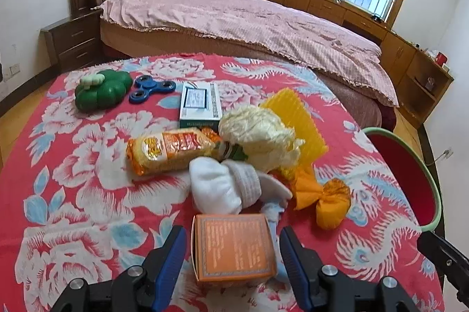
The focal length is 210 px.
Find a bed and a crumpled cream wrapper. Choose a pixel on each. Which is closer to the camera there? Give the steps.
Bed: pixel (238, 23), depth: about 79.8 cm
Crumpled cream wrapper: pixel (259, 130), depth: about 16.2 cm
Comparison: 16.2 < 79.8
Closer to the camera: crumpled cream wrapper
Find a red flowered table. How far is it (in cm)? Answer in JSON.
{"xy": [66, 189], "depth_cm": 16.7}
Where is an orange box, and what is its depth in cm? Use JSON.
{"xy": [233, 249], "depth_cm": 12.3}
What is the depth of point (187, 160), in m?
0.199
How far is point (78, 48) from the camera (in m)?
1.026
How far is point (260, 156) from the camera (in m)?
0.171
